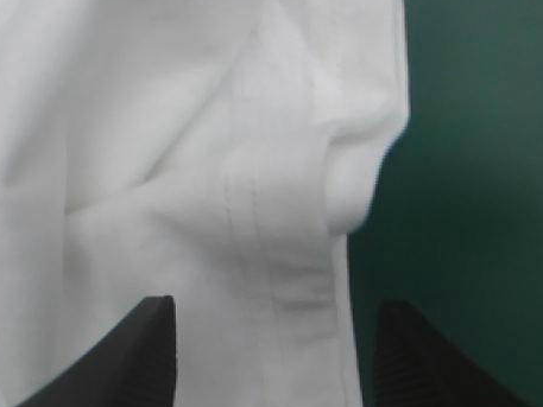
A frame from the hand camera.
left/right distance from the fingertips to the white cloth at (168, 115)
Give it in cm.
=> Left by 2.7 centimeters.
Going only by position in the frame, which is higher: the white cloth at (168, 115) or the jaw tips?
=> The white cloth at (168, 115).
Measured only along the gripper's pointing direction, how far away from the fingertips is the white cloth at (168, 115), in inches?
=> 1.7 inches.
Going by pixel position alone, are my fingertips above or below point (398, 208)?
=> Below.
